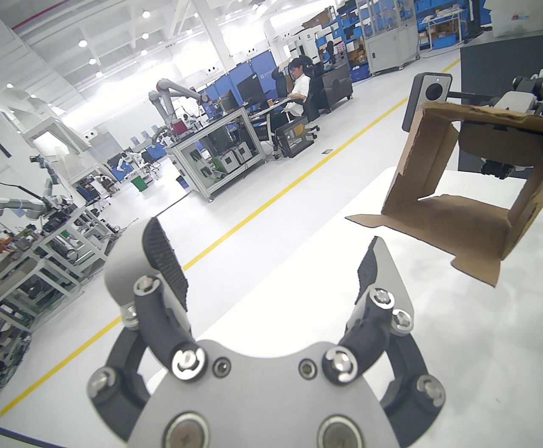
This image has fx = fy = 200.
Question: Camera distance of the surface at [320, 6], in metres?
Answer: 6.146m

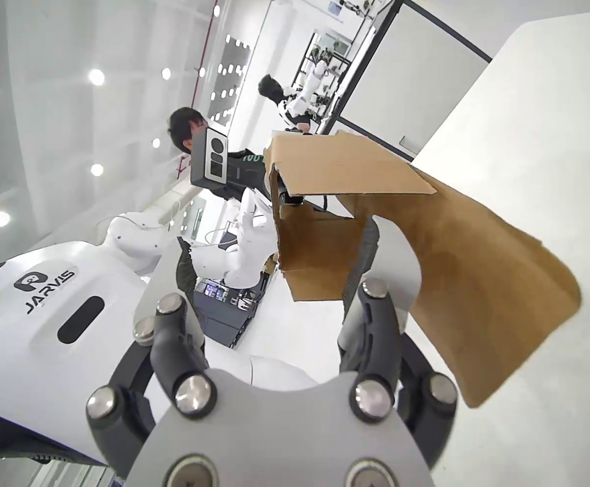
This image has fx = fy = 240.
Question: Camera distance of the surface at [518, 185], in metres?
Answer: 0.308m

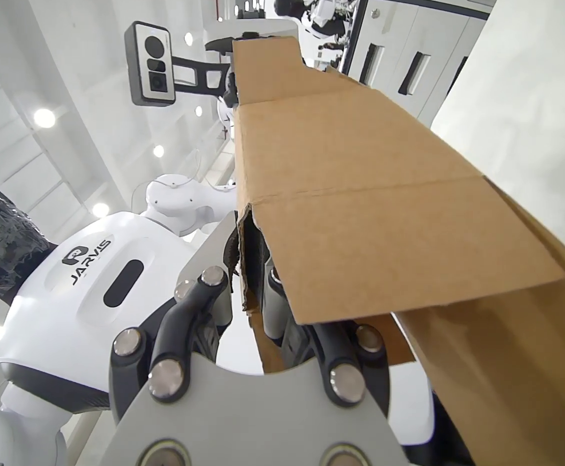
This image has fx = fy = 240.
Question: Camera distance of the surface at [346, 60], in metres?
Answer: 0.737m

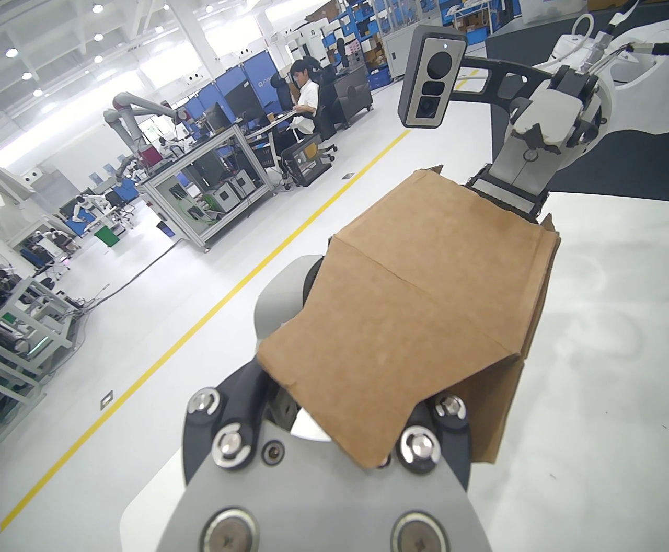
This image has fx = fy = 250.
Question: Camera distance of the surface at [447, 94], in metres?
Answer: 0.199m

